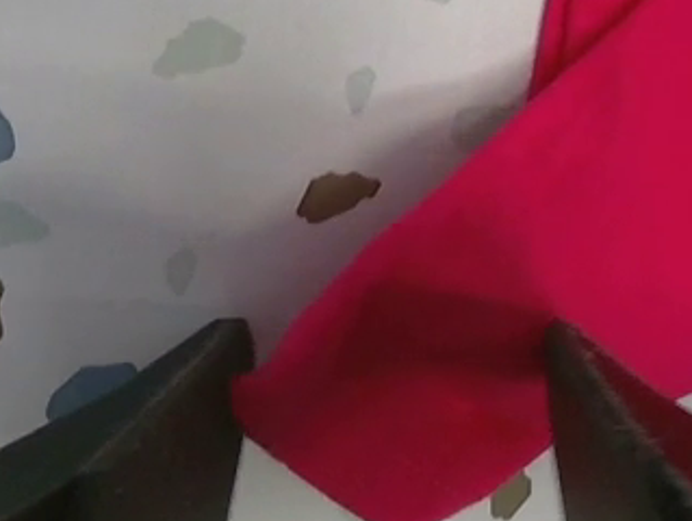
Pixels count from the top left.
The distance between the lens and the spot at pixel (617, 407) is 9.9 cm.
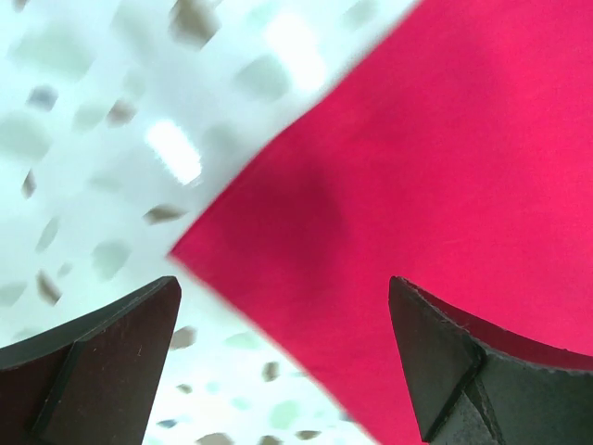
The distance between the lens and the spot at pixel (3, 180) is 17.5 cm.
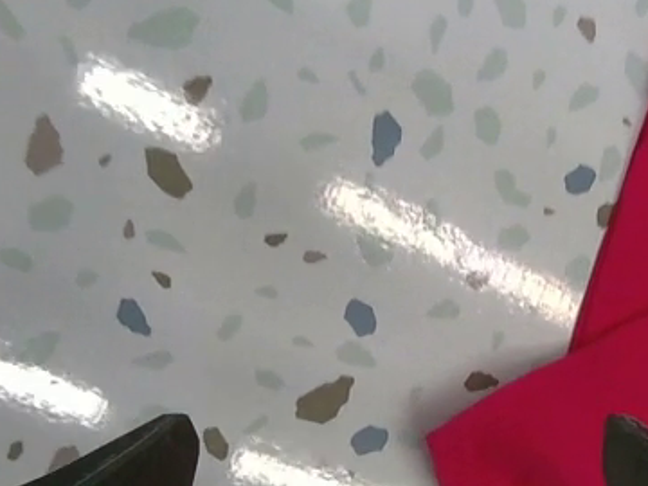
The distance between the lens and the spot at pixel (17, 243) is 27.1 cm.
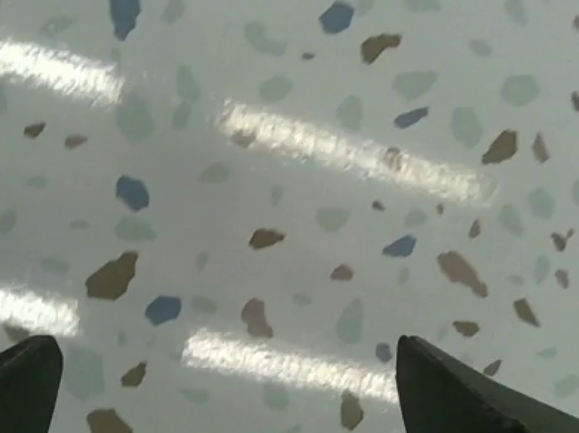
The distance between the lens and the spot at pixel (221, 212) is 24.7 cm.
